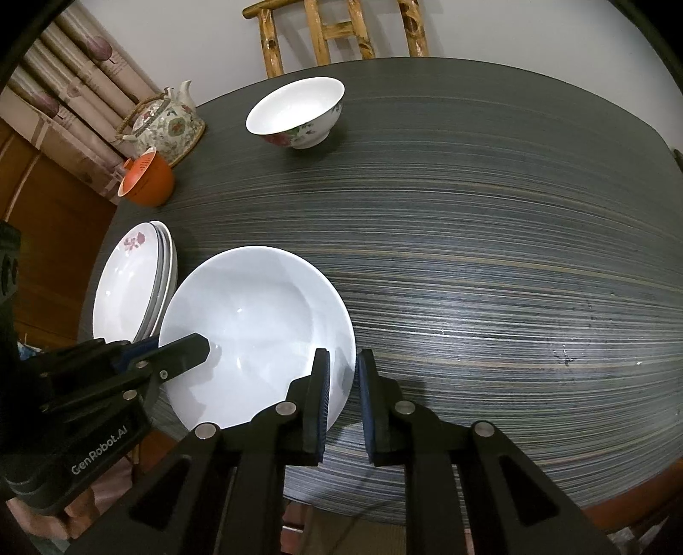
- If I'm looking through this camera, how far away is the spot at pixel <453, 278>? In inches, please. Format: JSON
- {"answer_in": 7.2}
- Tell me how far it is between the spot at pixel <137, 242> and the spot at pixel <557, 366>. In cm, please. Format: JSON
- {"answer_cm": 45.9}
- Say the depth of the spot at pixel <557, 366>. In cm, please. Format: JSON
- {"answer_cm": 13.9}
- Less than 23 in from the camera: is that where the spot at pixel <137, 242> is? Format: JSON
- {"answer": true}
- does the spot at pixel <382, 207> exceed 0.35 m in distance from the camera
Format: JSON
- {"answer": false}
